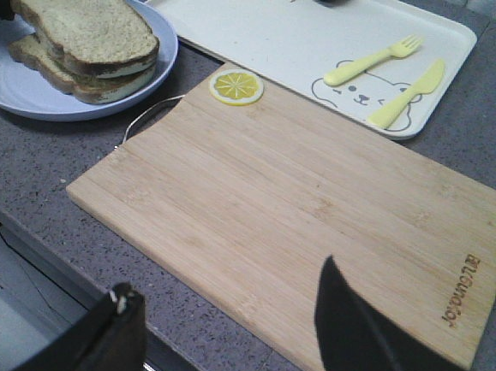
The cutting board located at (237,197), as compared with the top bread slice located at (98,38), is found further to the right in the image.
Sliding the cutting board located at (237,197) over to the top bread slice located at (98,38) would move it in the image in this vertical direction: up.
